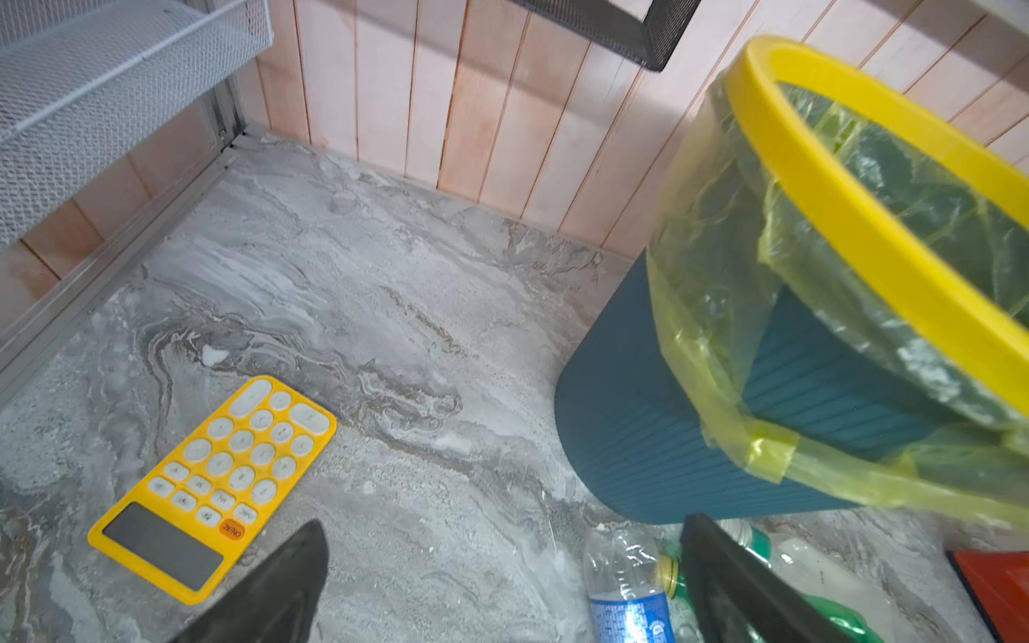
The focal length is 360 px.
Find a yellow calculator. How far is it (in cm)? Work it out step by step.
Pixel: (217, 484)
Edges: (173, 450), (266, 522)
Apparent size = √((266 - 173)² + (522 - 450)²) = 118 px
True size ≈ 8.7 cm
Depth = focal length × true size / apparent size = 360 × 8.7 / 118 = 26.5 cm
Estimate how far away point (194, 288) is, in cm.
35.0
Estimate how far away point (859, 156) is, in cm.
27.1
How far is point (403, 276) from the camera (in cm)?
42.8
